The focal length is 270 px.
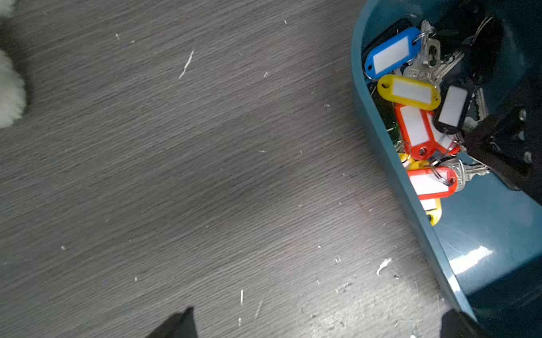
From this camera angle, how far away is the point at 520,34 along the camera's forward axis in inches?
7.21

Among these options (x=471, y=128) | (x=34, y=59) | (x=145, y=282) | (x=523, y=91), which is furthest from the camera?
(x=34, y=59)

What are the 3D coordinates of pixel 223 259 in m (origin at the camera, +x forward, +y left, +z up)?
(0.212, 0.035, -0.065)

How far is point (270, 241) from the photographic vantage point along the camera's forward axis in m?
0.21

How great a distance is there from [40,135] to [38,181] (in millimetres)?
33

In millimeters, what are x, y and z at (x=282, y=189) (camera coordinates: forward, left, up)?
(210, -11, -15)

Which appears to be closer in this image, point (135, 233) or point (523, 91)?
point (523, 91)

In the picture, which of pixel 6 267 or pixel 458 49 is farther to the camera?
pixel 6 267

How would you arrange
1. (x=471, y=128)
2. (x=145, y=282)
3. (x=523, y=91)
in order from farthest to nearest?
(x=145, y=282)
(x=471, y=128)
(x=523, y=91)

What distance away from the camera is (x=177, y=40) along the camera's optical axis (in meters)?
0.23

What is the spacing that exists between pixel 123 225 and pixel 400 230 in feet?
0.70

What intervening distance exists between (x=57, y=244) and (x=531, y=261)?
0.37 metres

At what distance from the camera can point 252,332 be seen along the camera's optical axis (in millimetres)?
206

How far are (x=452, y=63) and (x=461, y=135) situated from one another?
0.05 m

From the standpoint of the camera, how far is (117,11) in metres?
0.23

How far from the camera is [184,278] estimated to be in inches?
8.42

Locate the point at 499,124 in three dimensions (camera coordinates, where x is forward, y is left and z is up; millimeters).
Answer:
(137, -133, 25)

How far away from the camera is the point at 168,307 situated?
0.702 ft

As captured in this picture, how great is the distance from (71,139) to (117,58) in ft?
0.22

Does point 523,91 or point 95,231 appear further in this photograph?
point 95,231

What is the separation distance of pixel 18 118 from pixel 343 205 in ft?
0.82

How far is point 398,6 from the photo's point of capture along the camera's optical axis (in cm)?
16.3

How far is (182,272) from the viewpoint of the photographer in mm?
214
